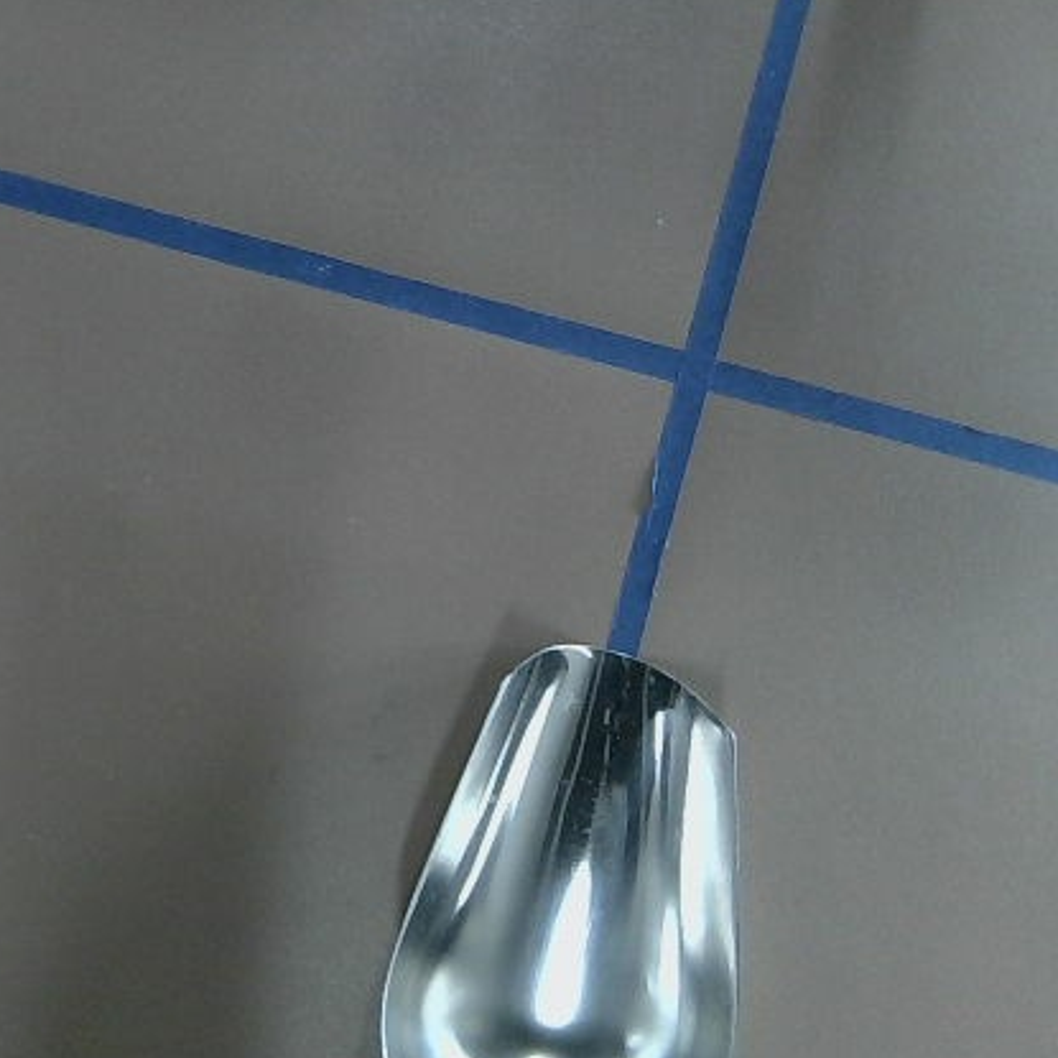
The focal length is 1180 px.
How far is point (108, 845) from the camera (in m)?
0.35
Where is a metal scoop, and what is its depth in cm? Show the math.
Pixel: (564, 964)
Edges: (421, 875), (735, 875)
Apparent size = 735 - 421 = 314 px
Actual size ≈ 9.1 cm
Depth = focal length * actual size / apparent size = 1180 * 9.1 / 314 = 34.2 cm
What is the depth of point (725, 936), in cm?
34.0
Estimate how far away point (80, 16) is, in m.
0.36
